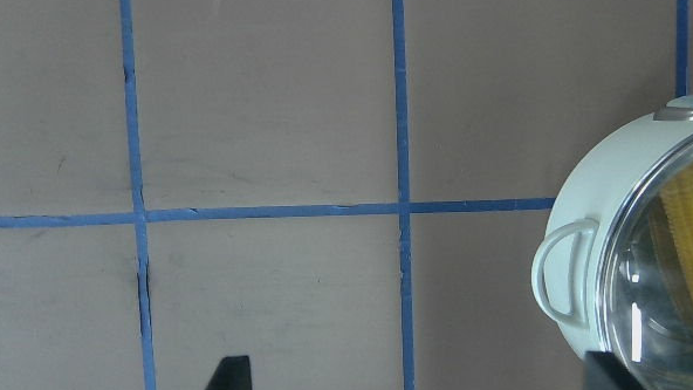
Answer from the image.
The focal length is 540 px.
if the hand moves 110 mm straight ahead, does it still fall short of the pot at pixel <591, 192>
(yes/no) yes
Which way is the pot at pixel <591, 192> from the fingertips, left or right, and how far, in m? right 0.145 m
